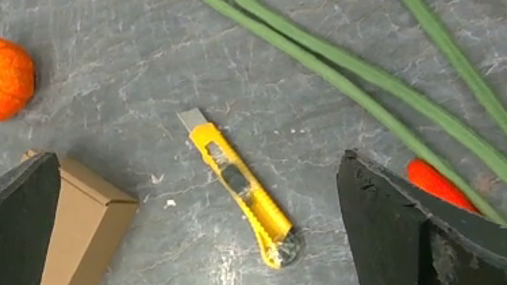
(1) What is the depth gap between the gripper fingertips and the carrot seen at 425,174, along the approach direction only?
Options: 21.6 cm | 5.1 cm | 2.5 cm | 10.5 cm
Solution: 10.5 cm
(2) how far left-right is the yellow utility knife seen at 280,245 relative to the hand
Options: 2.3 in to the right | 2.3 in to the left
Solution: 2.3 in to the right
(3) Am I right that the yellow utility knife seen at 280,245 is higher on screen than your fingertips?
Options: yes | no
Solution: no
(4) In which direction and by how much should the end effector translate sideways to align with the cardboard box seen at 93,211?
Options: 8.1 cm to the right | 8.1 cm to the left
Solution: 8.1 cm to the left
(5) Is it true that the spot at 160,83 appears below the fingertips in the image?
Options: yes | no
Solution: no
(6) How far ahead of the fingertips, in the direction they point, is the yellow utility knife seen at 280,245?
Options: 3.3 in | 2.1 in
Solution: 3.3 in
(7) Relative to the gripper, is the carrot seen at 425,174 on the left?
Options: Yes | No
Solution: No
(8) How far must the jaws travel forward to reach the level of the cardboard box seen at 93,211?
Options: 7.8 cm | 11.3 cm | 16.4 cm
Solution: 11.3 cm
